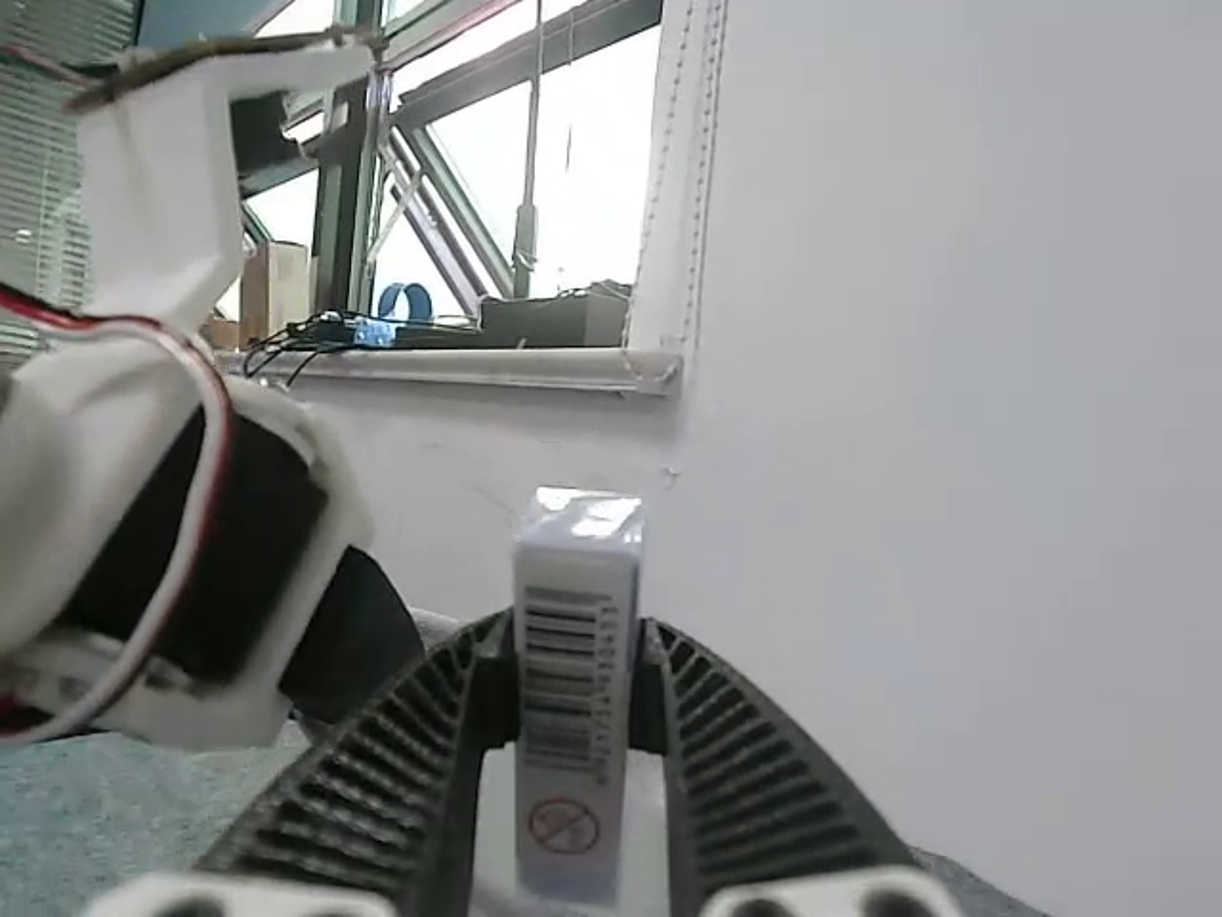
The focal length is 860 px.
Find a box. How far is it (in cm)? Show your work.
Position in the image: (575, 709)
Endpoints: (520, 700), (631, 700)
Span in the image = 631 - 520 = 111 px
Real span ≈ 1.6 cm
Depth = focal length * real span / span in the image = 860 * 1.6 / 111 = 12.4 cm
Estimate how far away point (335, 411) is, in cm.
103.9
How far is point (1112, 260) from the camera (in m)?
0.41
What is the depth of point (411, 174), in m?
1.24
